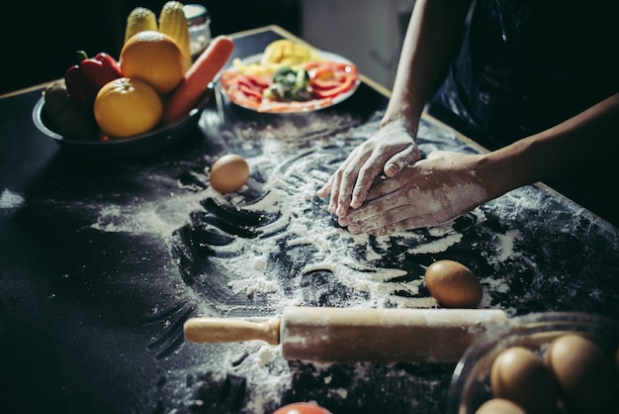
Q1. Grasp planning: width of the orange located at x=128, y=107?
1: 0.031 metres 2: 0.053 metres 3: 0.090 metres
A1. 3

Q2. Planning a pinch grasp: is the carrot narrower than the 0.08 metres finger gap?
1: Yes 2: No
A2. 1

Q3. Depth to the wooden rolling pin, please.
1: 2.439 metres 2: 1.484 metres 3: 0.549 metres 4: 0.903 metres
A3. 3

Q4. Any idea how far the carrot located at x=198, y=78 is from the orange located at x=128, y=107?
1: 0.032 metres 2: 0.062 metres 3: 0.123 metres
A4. 3

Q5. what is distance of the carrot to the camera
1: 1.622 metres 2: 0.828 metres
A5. 2

